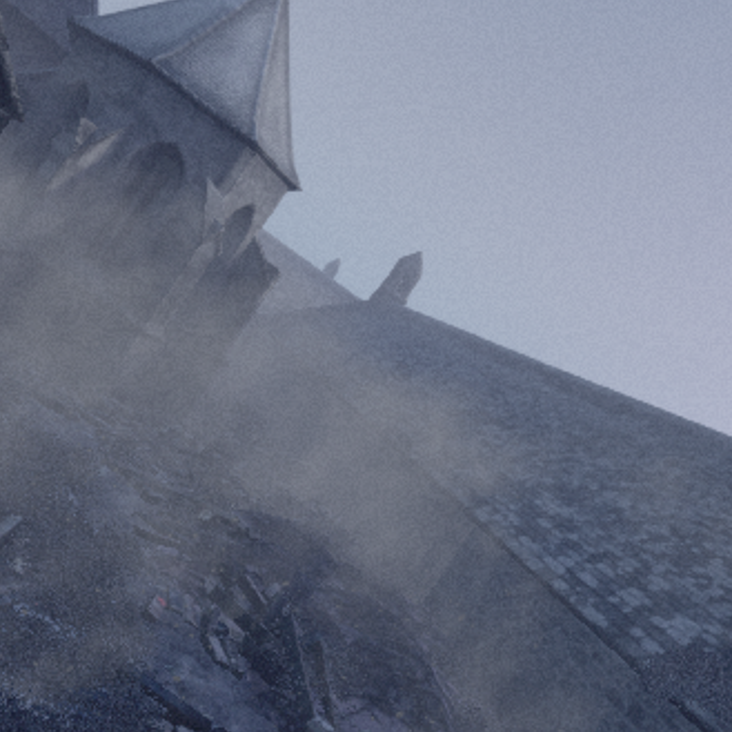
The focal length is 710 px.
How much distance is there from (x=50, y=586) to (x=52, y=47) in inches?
713

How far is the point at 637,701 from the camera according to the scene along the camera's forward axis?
12.3 m

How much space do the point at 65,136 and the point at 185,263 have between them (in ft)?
11.8

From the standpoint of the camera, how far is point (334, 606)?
44.6 ft

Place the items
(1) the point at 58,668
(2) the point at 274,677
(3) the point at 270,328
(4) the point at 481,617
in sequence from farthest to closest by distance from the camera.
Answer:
(3) the point at 270,328 > (4) the point at 481,617 > (2) the point at 274,677 > (1) the point at 58,668

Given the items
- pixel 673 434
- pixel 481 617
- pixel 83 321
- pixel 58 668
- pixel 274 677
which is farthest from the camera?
pixel 673 434

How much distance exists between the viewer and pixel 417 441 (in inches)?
957

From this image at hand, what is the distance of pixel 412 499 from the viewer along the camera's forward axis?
21.9 meters

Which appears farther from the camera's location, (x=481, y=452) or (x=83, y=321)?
(x=481, y=452)

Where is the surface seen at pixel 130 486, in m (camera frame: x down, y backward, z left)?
(2.38, -14.35, 4.55)

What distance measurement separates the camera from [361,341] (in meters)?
39.3

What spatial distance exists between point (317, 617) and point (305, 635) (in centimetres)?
164

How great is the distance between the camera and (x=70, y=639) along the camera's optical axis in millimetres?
7882

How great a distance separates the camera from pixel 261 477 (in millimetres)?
19537

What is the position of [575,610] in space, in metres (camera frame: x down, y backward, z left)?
(5.11, -14.34, -4.39)

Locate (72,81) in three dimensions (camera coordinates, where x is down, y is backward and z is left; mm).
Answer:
(-6780, -17960, 6922)

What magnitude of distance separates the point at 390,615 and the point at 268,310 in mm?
45264

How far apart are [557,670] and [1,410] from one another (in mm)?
12002

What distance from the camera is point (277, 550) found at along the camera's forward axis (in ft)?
45.1

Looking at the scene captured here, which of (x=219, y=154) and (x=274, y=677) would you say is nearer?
(x=274, y=677)

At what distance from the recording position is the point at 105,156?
17.3m

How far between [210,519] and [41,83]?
1178cm

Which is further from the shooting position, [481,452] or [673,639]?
[481,452]
